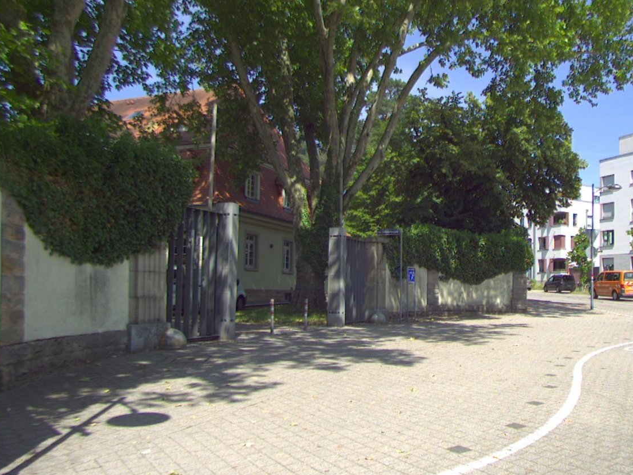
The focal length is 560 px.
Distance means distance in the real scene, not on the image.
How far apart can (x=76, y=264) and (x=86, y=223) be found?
0.62 m

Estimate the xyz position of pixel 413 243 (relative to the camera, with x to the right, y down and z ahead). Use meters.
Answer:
(3.72, 0.23, 21.17)

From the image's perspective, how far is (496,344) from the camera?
1151cm

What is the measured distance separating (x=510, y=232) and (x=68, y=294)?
62.1ft

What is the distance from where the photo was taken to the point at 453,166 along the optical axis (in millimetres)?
27833

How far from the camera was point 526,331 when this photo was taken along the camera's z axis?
1481 cm

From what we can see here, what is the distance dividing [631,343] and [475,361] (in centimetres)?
474

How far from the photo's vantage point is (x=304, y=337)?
13257 mm

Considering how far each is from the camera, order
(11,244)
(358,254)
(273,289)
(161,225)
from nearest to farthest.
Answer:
(11,244), (161,225), (358,254), (273,289)

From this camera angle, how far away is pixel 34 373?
8.00 m

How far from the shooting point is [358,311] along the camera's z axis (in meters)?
18.8

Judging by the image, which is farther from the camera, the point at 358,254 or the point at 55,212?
the point at 358,254

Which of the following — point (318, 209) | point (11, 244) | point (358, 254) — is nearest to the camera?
point (11, 244)

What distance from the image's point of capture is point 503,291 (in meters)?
22.6

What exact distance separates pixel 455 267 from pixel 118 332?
1505cm

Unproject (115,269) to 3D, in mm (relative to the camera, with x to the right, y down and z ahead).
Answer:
(-3404, 544, 10126)

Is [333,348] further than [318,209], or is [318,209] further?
[318,209]

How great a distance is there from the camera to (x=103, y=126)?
10251 millimetres

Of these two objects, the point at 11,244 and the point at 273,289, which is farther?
the point at 273,289

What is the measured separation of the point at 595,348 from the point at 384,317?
9.07 metres

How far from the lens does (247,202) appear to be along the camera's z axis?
101 feet

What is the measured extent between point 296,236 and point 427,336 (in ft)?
30.6

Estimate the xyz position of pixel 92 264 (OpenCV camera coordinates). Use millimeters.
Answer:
(-3577, 440, 9610)
